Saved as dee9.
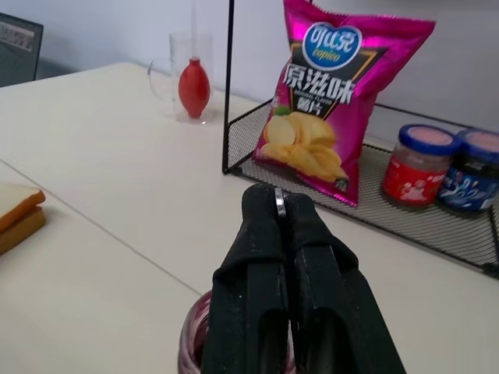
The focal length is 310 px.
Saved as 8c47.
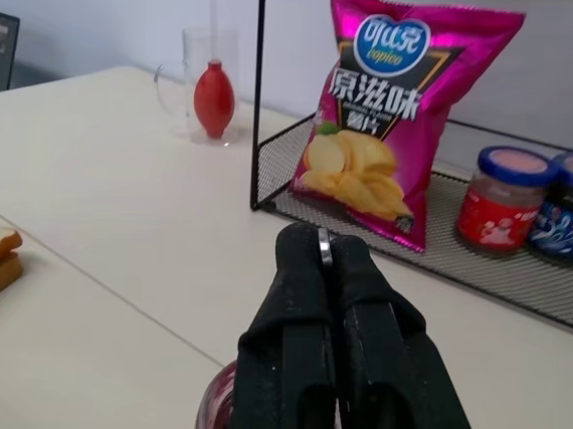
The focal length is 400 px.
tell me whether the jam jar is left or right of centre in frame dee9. right
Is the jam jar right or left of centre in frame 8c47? right
